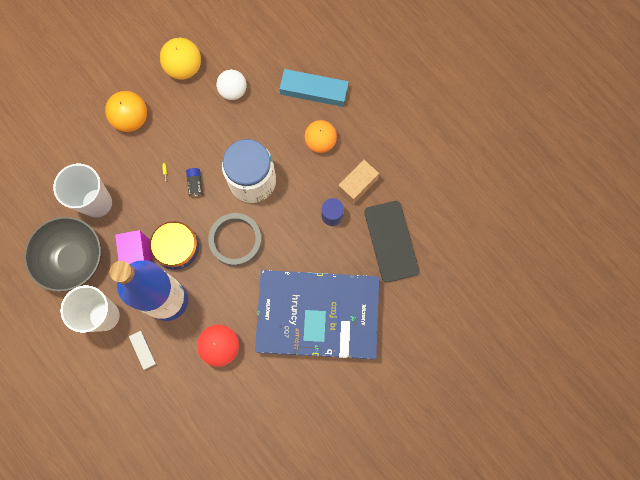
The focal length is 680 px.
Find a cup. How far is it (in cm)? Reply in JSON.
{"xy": [82, 190], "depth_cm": 126.4}
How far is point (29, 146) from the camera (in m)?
1.31
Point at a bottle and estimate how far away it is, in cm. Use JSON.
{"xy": [149, 289], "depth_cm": 102.9}
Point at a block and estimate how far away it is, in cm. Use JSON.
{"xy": [314, 87], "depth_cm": 130.8}
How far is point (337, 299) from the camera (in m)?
1.21
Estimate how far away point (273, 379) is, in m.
1.21
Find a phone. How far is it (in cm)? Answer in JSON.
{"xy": [391, 241], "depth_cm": 126.0}
